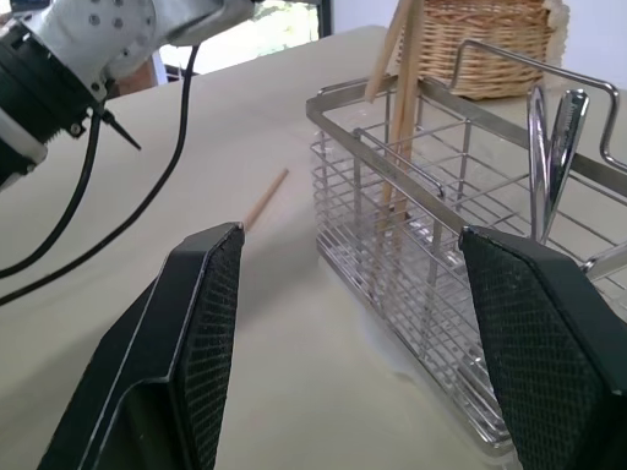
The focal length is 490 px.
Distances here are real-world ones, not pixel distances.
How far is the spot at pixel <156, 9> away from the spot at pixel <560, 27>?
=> About 542 mm, straight-line.
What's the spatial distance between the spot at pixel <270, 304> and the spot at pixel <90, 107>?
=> Looks like 189 mm.
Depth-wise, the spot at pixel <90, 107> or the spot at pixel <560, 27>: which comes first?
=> The spot at pixel <90, 107> sits closer.
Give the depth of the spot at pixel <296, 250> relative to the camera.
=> 416 mm.
